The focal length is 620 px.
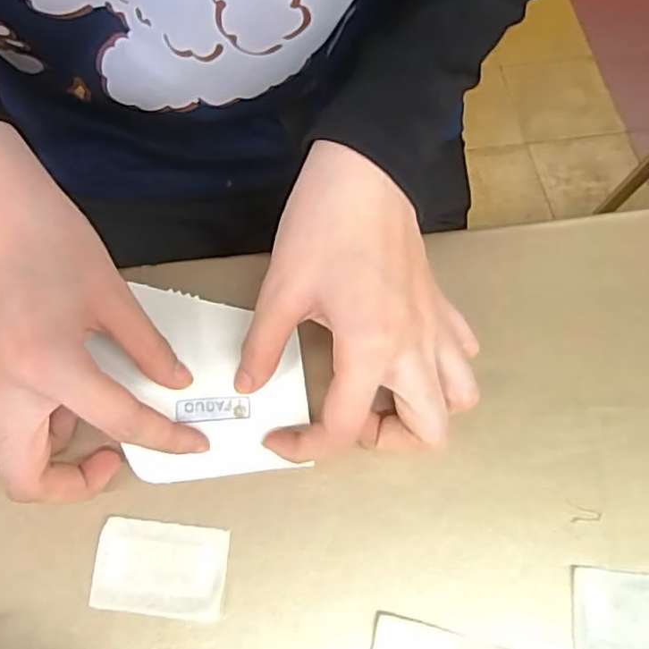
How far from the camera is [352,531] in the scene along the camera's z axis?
0.27m

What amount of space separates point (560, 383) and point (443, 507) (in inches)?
3.21

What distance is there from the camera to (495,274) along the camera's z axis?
320 millimetres

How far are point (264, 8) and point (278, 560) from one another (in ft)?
0.76

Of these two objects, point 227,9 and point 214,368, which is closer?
point 227,9

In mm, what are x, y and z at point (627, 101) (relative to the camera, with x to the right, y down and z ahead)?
(624, -464, 1351)

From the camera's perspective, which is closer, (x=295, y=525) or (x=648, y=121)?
(x=295, y=525)

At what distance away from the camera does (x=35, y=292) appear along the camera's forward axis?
22.5 centimetres

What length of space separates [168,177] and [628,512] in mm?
303

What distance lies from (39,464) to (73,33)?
206 mm

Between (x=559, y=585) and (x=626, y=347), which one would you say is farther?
(x=626, y=347)

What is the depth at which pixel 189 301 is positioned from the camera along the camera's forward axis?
0.30 meters

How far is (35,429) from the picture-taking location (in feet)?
0.78

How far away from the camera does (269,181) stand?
1.240 ft

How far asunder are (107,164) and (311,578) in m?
0.27

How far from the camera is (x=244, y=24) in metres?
0.26

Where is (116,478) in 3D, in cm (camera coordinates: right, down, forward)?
(-9.3, 6.9, 27.0)

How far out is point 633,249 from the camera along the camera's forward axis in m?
0.33

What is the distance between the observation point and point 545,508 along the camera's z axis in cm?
27.8

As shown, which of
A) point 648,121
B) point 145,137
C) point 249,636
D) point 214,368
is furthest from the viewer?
point 648,121

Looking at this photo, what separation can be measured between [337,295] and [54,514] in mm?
157

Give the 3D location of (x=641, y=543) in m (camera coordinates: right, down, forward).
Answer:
(0.130, 0.091, 0.272)

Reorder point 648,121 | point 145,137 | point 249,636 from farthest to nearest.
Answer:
point 648,121, point 145,137, point 249,636
